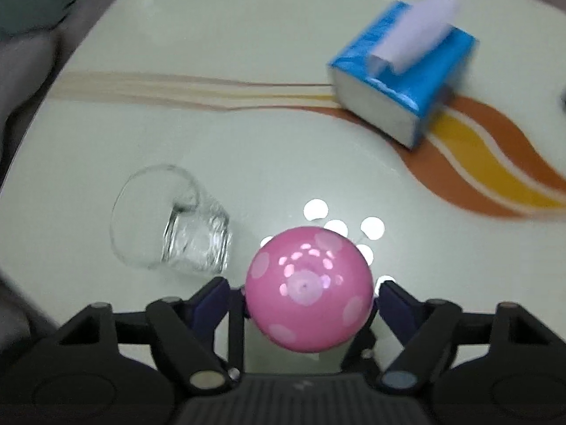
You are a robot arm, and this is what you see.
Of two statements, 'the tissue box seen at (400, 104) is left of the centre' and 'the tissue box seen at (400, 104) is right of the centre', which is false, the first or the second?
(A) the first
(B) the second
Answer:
(A)
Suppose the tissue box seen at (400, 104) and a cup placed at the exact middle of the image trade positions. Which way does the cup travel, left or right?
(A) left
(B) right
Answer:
(B)
